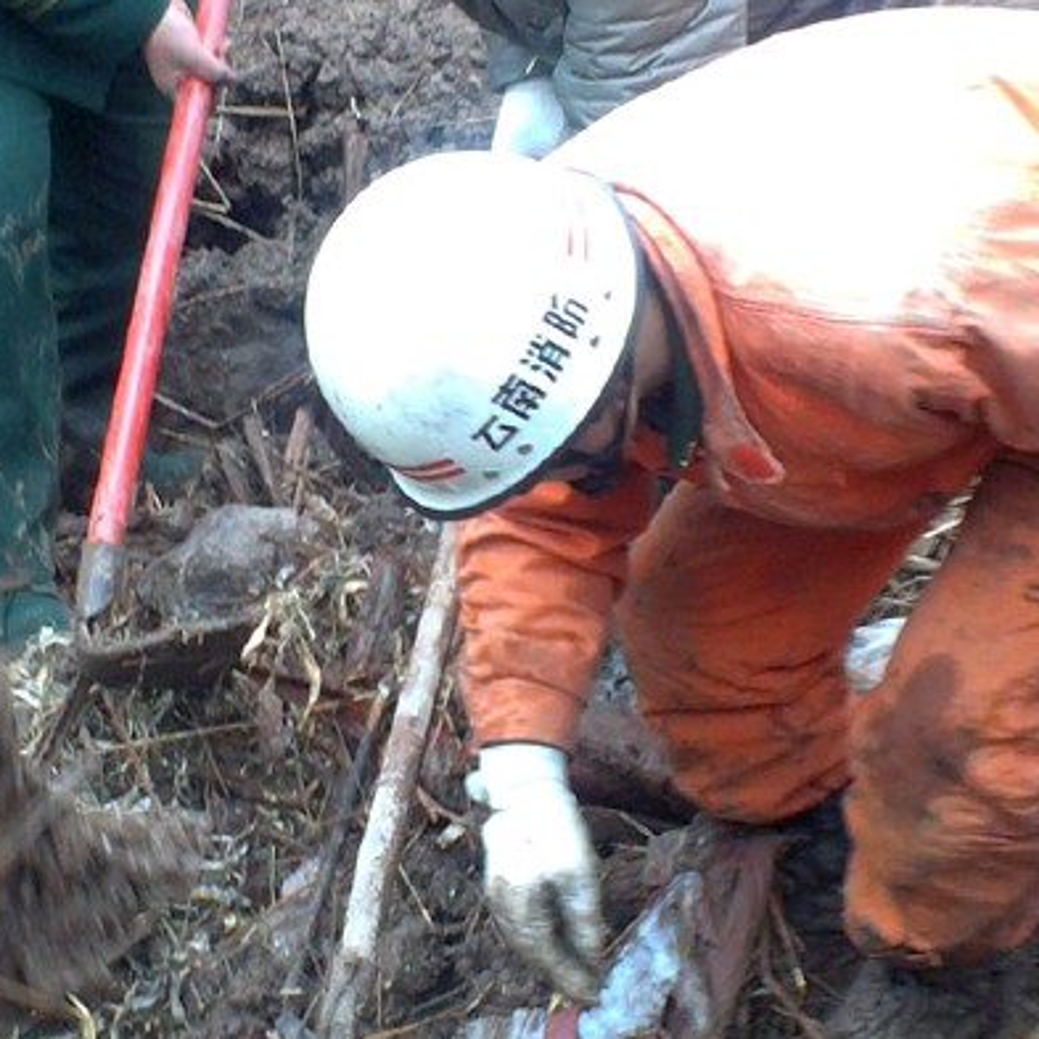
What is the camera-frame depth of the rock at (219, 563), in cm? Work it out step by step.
Edge pixels: (272, 507), (179, 622)
True size across the view: about 23.8 cm
Size in the image = sqrt((272 - 179)^2 + (622 - 507)^2) = 148 px
Focal length: about 2160 px
Depth = focal length * true size / size in the image = 2160 * 23.8 / 148 = 347.4 cm
